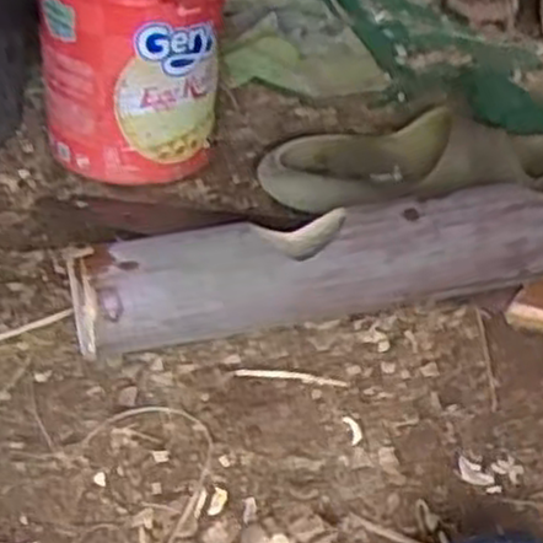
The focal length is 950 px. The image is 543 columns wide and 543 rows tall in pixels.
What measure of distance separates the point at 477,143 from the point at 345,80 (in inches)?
7.38

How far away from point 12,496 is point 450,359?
0.903ft

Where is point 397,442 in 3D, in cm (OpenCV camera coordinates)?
(7.3, 9.9, 54.7)

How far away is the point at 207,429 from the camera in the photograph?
21.60 inches

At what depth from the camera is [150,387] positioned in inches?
22.55

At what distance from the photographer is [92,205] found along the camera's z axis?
0.713 meters

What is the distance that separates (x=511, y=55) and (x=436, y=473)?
58.5 cm

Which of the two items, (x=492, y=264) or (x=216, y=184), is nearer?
(x=492, y=264)

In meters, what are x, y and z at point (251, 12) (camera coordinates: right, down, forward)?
(-0.019, -0.246, 0.920)

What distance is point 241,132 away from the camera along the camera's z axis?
0.826 metres

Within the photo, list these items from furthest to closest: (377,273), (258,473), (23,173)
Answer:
(23,173), (377,273), (258,473)

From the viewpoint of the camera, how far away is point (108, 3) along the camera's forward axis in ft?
2.120

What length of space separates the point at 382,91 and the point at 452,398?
15.11 inches

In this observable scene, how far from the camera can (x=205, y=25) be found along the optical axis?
0.690m

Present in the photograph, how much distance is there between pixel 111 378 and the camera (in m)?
0.576

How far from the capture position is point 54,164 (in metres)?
0.745

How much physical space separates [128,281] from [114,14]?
205 mm

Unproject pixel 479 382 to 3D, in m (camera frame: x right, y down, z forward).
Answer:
(0.132, 0.070, 0.594)

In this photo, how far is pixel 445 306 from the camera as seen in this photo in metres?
0.638

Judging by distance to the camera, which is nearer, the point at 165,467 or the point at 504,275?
the point at 165,467

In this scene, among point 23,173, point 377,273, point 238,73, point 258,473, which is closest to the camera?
point 258,473

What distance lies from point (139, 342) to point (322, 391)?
0.374 feet
